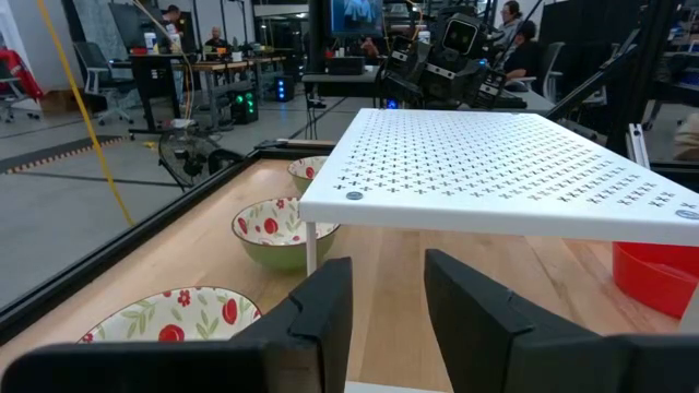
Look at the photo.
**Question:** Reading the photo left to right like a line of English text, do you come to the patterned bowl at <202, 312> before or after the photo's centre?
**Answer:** before

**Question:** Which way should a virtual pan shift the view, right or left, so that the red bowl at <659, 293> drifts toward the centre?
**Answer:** right

